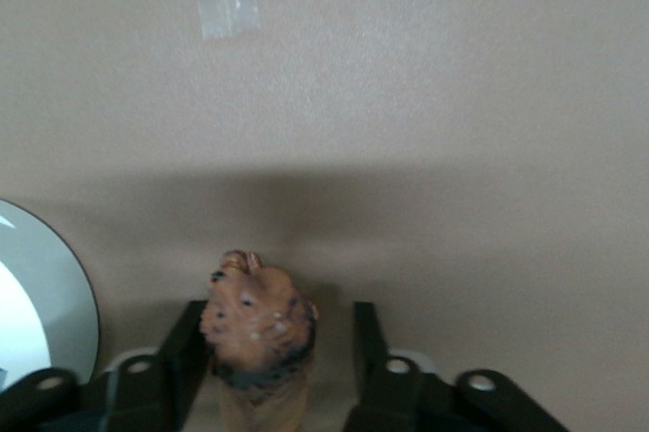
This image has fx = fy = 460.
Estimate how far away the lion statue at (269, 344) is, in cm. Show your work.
Actual span ≈ 3.2 cm
Endpoints: (204, 337), (314, 350)
Span in pixels = √((314 - 204)² + (350 - 337)²) = 111 px
Depth = focal length · actual span / span in pixels = 460 · 3.2 / 111 = 13.3 cm
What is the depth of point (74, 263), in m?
0.184
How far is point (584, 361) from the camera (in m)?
0.194
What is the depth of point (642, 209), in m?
0.190
